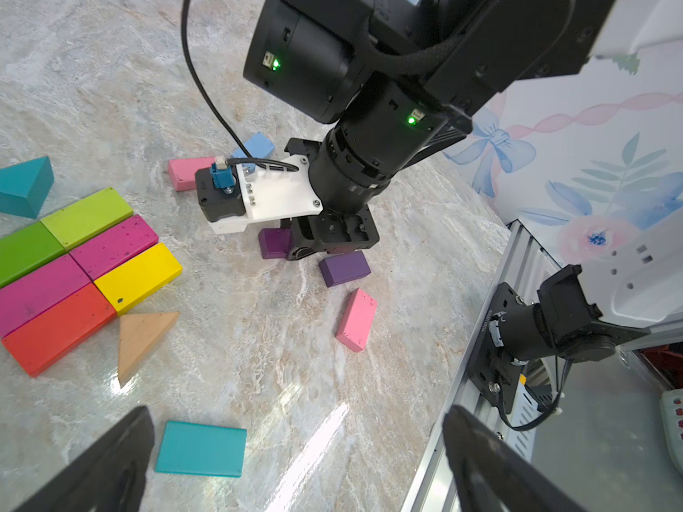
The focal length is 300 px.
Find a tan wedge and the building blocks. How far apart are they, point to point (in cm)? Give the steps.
Tan wedge: pixel (142, 340), depth ≈ 22.1 cm
Building blocks: pixel (60, 270), depth ≈ 22.9 cm
Gap in the image plane ≈ 8.1 cm
Depth gap = 22.9 − 22.1 = 0.8 cm
Distance = √(gap in the image plane² + depth gap²) = √(8.1² + 0.8²) = 8.1 cm
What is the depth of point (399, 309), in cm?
38.5
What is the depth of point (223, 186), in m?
0.230
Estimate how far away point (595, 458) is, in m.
0.421
